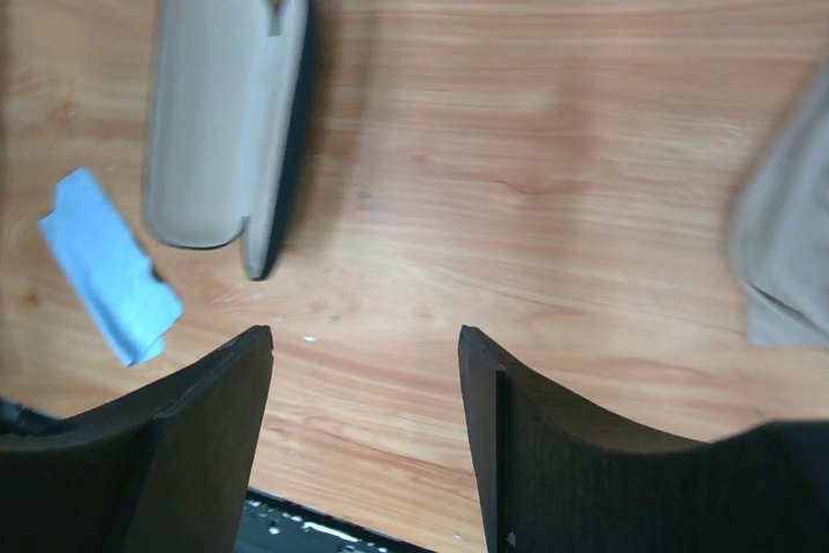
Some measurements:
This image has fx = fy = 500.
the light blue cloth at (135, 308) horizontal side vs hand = Left.
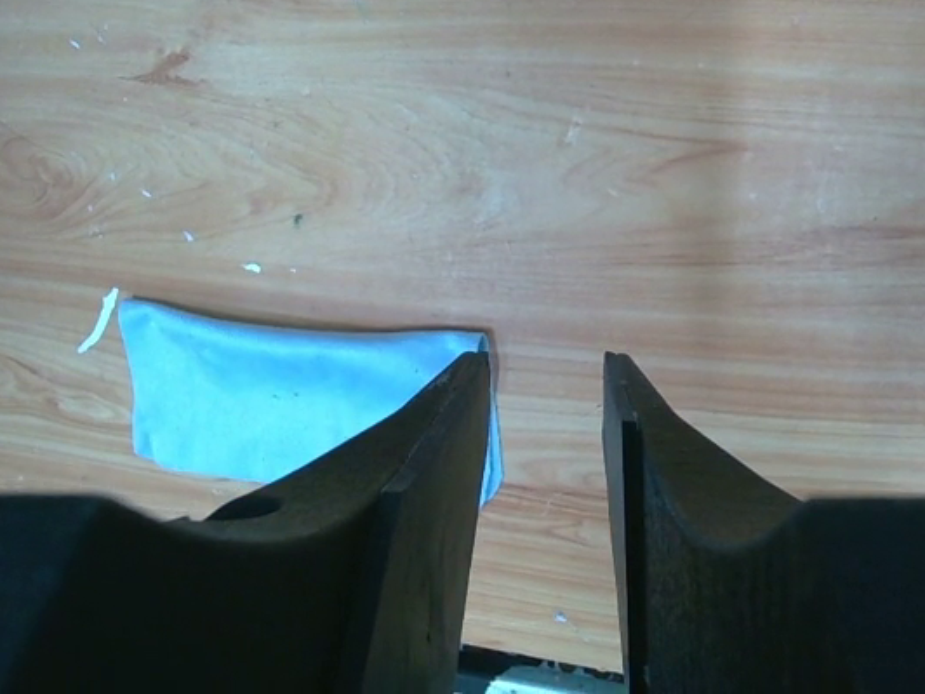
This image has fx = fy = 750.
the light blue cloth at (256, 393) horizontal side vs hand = Left.
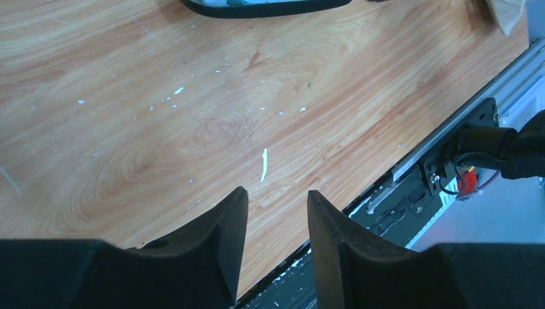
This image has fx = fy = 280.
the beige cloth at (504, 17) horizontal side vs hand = Right.
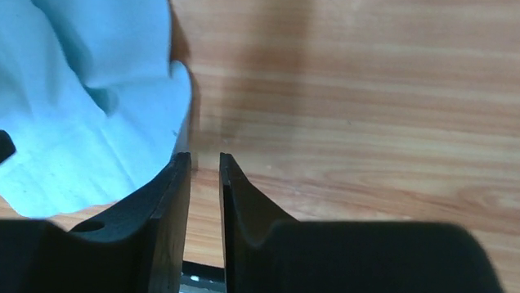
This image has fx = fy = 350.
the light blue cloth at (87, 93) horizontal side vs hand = Left.
